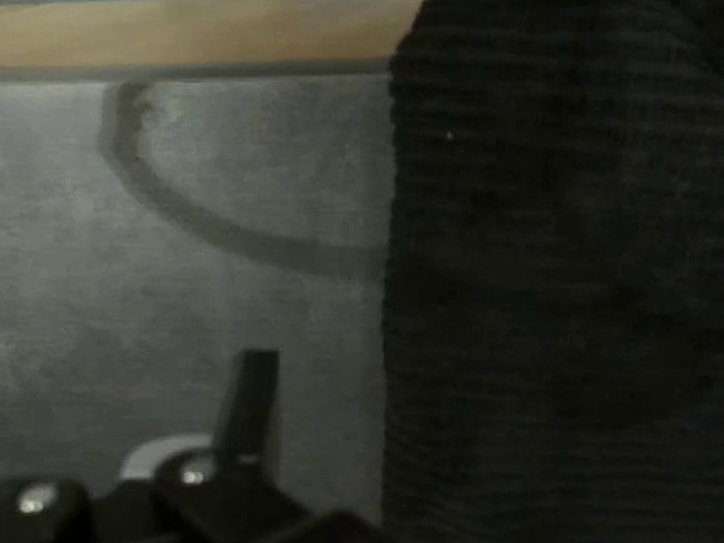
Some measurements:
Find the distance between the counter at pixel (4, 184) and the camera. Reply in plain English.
It's 27.4 cm away.

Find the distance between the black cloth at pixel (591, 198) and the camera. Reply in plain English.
It's 21.2 cm away.

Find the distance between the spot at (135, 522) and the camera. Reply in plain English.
It's 11.2 cm away.

